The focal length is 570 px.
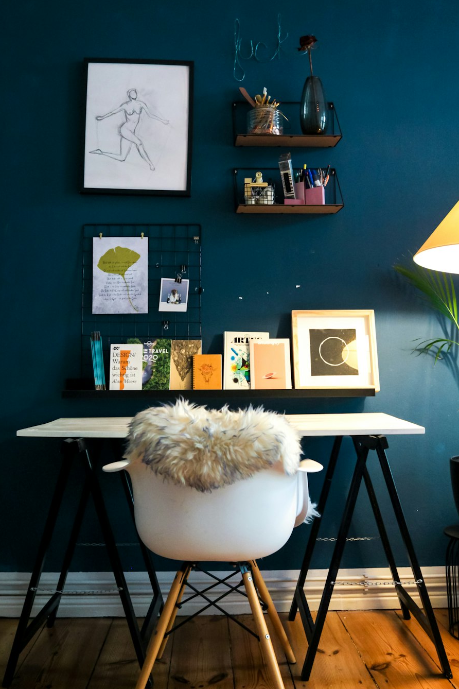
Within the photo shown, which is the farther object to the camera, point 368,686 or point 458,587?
point 458,587

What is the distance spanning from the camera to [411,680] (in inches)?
67.9

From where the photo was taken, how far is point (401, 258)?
2349 millimetres

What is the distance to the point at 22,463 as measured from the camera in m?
2.23

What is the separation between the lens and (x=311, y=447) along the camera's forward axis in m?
2.28

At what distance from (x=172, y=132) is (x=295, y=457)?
147cm

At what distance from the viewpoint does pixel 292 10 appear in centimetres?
236

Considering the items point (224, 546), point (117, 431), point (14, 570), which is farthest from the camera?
point (14, 570)

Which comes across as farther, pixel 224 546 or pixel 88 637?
pixel 88 637

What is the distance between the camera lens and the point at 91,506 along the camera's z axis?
2.23 m

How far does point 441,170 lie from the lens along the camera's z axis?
237 cm

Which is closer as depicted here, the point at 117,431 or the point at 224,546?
the point at 224,546

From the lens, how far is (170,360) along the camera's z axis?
2.22 m

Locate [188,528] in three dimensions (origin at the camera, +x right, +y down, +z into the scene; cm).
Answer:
(-11, 48, 147)

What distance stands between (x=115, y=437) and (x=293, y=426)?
0.54 m

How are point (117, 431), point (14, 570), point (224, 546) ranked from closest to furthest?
point (224, 546)
point (117, 431)
point (14, 570)

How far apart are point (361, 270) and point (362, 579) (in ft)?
4.06

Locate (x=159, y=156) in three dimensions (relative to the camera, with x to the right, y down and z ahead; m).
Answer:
(-0.28, -0.75, 2.30)

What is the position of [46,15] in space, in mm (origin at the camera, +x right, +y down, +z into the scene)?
(-737, -1325, 2316)

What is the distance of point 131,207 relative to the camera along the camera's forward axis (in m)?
2.30

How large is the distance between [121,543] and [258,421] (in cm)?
109

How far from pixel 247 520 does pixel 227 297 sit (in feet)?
3.44

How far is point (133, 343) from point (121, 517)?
27.0 inches
